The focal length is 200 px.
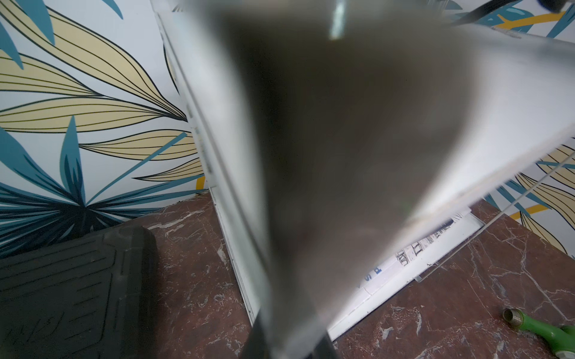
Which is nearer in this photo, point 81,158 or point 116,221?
point 81,158

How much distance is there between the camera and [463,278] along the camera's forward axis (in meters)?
0.389

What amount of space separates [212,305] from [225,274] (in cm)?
4.7

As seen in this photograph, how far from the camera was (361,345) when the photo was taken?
0.306 m

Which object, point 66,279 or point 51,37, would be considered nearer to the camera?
point 51,37

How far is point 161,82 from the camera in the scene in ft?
1.092

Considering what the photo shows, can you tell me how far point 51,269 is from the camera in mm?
276

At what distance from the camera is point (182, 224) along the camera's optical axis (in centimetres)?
42.4

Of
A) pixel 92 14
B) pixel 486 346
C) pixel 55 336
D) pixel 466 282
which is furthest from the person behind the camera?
pixel 466 282

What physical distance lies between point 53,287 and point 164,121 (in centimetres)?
26.7

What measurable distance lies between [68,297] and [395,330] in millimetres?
466

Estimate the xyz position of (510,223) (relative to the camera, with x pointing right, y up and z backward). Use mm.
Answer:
(547, -101, -492)

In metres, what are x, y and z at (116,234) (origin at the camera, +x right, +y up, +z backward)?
(-0.267, -0.081, -0.314)

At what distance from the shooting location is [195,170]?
18.15 inches

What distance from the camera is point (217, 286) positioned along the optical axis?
34.7 cm

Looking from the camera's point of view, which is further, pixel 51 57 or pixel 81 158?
pixel 81 158

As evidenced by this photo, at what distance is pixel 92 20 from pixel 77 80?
80mm

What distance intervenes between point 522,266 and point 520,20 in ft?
1.628

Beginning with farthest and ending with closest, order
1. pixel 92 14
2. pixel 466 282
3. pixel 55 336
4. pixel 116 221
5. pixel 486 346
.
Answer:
pixel 116 221 → pixel 466 282 → pixel 486 346 → pixel 92 14 → pixel 55 336

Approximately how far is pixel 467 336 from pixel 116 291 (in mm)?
530

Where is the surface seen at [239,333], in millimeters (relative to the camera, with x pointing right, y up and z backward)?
(-73, -220, -306)

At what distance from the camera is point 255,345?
0.205 feet

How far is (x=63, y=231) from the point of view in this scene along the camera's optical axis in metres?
0.381
